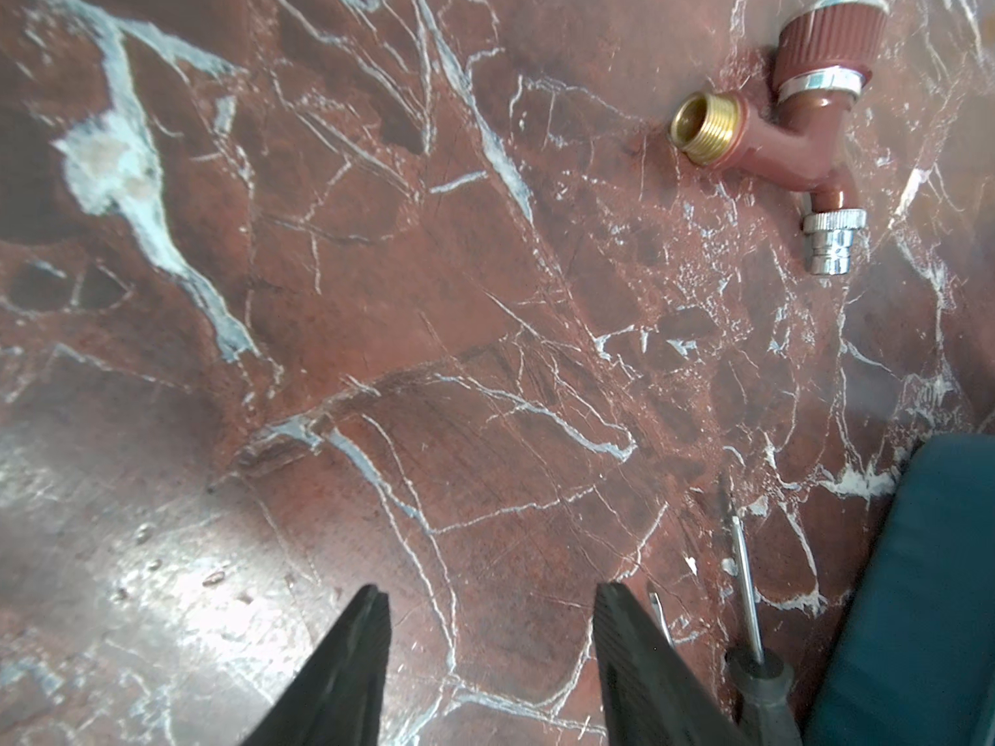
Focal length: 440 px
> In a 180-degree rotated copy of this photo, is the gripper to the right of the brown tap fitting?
yes
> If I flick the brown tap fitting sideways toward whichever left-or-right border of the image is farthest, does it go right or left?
left
